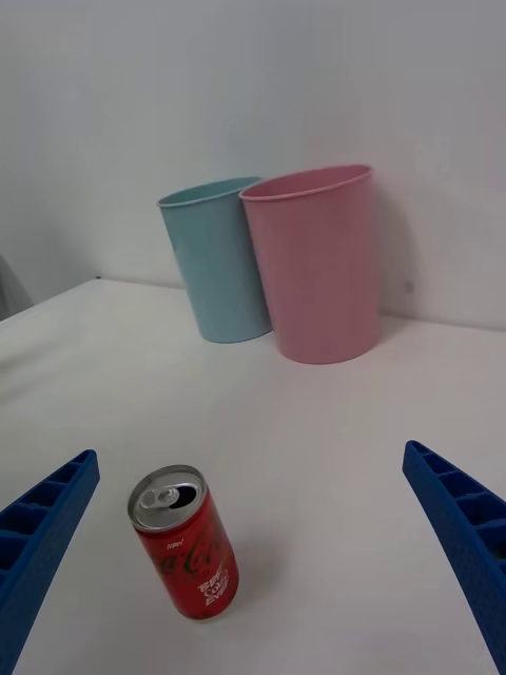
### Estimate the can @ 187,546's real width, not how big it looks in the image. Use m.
0.052 metres

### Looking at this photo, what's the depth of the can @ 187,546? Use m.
0.252 metres

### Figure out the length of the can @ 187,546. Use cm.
11.1 centimetres

